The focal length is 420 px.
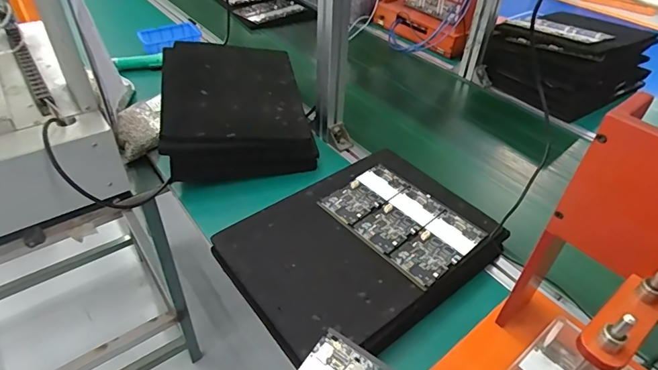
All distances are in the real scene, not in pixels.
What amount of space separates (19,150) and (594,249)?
719 millimetres

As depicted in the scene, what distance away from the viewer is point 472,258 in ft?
1.91

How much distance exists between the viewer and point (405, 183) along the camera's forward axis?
678 mm

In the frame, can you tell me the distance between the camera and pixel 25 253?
1.24m

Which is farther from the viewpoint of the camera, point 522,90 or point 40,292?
point 40,292

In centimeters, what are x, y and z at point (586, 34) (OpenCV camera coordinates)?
(58.5, -34.3, 95.7)

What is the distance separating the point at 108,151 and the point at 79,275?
920 mm

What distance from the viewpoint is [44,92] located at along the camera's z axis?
702mm

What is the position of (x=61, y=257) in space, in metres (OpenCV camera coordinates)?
(-0.836, 0.228, 1.317)

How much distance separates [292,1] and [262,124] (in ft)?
2.95

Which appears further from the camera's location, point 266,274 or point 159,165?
point 159,165

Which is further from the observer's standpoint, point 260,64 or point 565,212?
point 260,64

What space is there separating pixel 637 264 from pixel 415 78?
0.81 meters

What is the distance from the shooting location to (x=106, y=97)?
0.80m

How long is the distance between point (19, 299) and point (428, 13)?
1.54 meters

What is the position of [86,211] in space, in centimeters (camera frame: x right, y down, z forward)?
(-40.6, 4.4, 70.6)

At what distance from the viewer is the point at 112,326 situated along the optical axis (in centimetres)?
148.8

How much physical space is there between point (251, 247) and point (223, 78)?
1.315 feet

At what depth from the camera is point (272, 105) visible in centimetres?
79.0

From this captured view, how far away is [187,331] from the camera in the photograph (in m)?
1.14

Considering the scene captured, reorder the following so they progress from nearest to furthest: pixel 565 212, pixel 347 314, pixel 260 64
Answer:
1. pixel 565 212
2. pixel 347 314
3. pixel 260 64

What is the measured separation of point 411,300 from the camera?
525mm

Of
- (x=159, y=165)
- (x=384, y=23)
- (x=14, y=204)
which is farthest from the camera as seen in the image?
(x=384, y=23)
